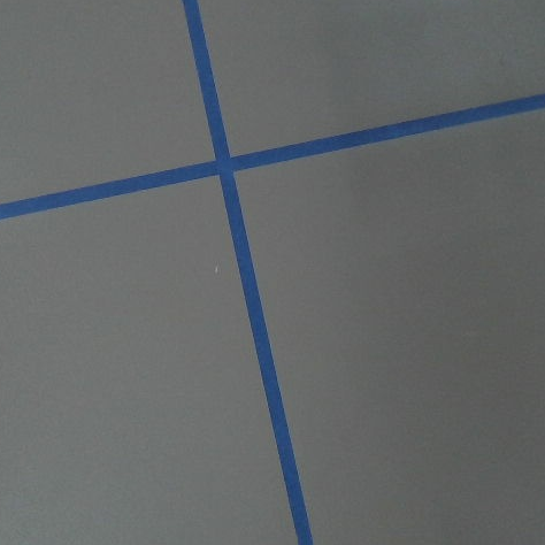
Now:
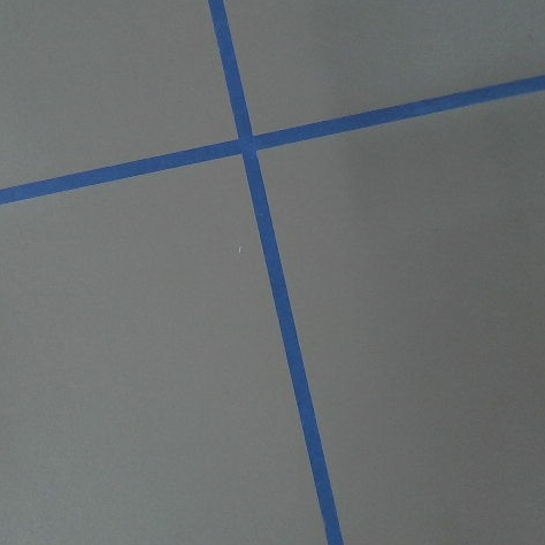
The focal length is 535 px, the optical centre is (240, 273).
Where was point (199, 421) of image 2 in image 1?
[176, 435]
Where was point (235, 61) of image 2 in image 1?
[212, 83]
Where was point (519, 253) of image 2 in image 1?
[487, 272]
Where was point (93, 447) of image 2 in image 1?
[72, 461]
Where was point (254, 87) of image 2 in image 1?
[231, 109]
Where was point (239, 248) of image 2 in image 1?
[216, 267]
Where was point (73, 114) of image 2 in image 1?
[52, 134]
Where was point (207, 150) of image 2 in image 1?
[185, 170]
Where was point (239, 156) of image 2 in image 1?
[216, 177]
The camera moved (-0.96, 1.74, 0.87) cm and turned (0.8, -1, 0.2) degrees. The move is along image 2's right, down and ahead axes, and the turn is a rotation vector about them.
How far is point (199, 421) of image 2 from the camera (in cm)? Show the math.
Match in image 1: (176, 435)
Lens distortion: small
Corrected for the turn = (176, 435) rotated by (-0.8, 1, -0.2) degrees = (186, 443)
Disparity in y = 443 − 421 = 22 px
Pixels from centre = 443 − 273 = 170 px
Depth = (focal length × move down − pixels from centre × move ahead) / disparity = (535 × 1.74 − 170 × 0.87) / 22 = (930.9 − 147.9) / 22 = 783 / 22 = 35.6 cm
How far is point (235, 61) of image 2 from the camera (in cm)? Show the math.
Match in image 1: (212, 83)
Lens distortion: small
Corrected for the turn = (212, 83) rotated by (-0.8, 1, -0.2) degrees = (221, 92)
Disparity in y = 92 − 61 = 31 px
Pixels from centre = 92 − 273 = -181 px
Depth = (focal length × move down − pixels from centre × move ahead) / disparity = (535 × 1.74 − (-181) × 0.87) / 31 = (930.9 − (-157.47)) / 31 = 1088.37 / 31 = 35.1 cm
